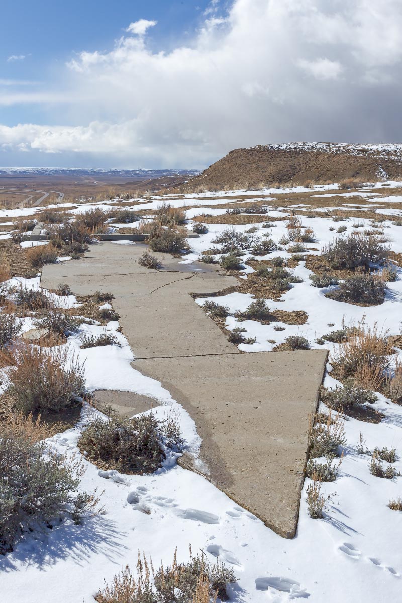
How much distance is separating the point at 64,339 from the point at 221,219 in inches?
369

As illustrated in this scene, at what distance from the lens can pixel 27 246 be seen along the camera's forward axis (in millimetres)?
10766

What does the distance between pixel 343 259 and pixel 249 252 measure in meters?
2.21

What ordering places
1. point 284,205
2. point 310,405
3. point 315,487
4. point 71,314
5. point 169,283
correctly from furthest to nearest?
1. point 284,205
2. point 169,283
3. point 71,314
4. point 310,405
5. point 315,487

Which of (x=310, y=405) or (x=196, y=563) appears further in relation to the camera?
(x=310, y=405)

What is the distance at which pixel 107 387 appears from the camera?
4.35 m

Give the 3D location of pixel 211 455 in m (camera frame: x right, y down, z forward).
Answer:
(0.08, 1.12, 3.42)

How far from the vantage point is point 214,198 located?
22172mm

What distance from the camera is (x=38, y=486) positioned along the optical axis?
262 cm

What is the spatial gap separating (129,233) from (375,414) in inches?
366

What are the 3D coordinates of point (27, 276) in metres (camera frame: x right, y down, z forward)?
(-3.03, -0.43, 8.16)

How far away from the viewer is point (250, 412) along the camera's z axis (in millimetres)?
4000

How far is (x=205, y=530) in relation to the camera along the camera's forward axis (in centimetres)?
267

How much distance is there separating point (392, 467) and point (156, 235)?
28.1ft

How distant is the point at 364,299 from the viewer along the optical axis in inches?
280

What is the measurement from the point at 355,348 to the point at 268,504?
7.92ft

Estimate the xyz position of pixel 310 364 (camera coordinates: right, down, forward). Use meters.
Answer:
(1.17, 0.67, 4.97)

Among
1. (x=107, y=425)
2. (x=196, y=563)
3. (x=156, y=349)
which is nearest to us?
(x=196, y=563)

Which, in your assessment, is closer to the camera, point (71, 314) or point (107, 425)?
point (107, 425)

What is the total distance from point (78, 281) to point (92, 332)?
2.57 meters

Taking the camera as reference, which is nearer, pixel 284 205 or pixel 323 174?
pixel 284 205

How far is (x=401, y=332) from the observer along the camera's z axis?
5859mm

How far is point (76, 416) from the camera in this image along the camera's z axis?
391cm
